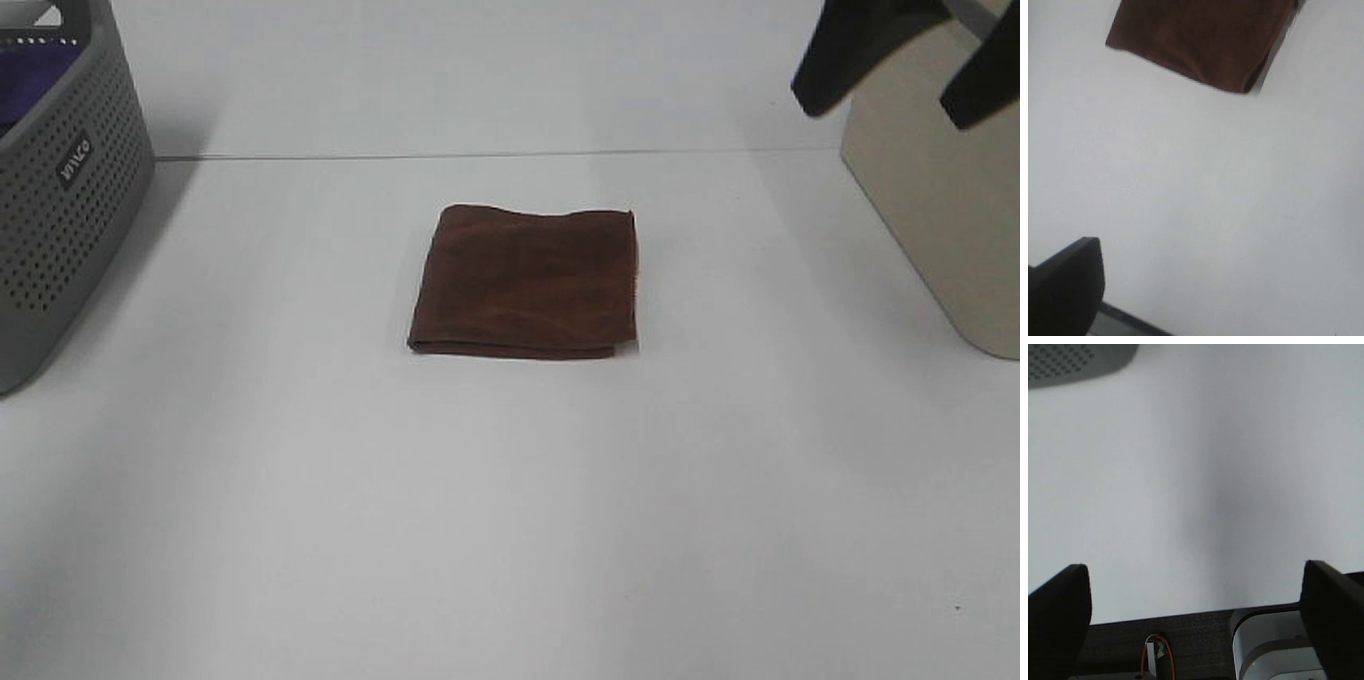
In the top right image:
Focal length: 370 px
Operator: Sideways, where's the towel at x=1199, y=38 compared to the fingertips? In centimeters, please.
Robot: 3.5 left
Operator: What's the along-axis gap between the gripper tips and the towel at x=1199, y=38? In centimeters, please.
Robot: 29.3
